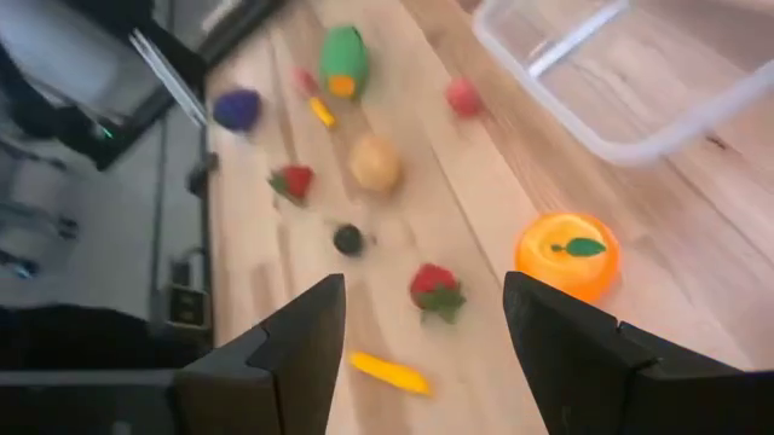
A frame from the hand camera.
Centring the toy orange at (569, 251) horizontally in the photo means moving it to the left.
Toward the toy orange at (569, 251), the container at (643, 68) needs a camera-frame move of 7.8 cm left, 11.8 cm down and 6.0 cm back.
